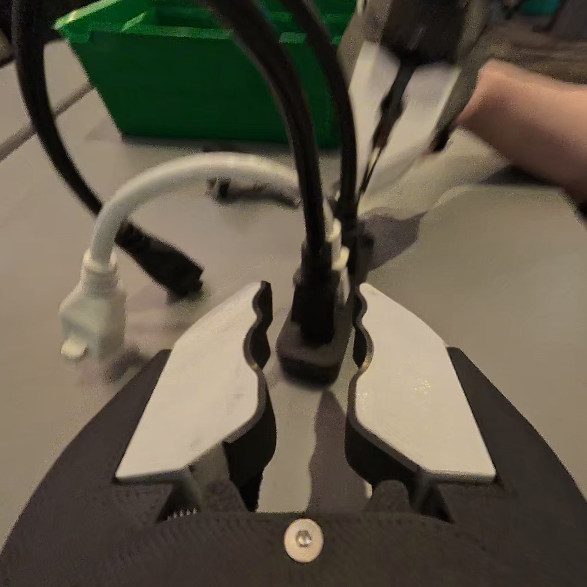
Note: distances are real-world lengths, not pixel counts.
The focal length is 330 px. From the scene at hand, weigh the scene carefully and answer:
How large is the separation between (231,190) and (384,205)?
14.8 cm

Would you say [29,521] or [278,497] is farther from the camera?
[278,497]

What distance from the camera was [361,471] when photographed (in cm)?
7.2

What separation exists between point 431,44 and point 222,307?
215 millimetres

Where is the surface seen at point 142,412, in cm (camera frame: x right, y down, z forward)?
(-3.3, 2.7, 7.6)

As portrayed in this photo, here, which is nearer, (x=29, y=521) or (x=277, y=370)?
(x=29, y=521)

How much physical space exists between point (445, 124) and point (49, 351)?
0.932ft

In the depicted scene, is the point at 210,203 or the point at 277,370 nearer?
the point at 277,370

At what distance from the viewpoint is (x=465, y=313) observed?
8.97 inches

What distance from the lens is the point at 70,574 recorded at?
5.0 centimetres

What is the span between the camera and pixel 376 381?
0.080 metres

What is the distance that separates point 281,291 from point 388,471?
0.187 m

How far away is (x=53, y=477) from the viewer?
0.208 feet

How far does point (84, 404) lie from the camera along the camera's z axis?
0.194 meters

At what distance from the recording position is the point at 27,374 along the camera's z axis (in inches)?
8.16

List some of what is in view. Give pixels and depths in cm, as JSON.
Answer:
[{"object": "green bin", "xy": [193, 86], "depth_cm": 35.0}]

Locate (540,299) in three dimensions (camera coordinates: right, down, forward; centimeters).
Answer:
(18.5, 0.5, 23.4)

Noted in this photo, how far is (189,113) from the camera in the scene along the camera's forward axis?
375mm
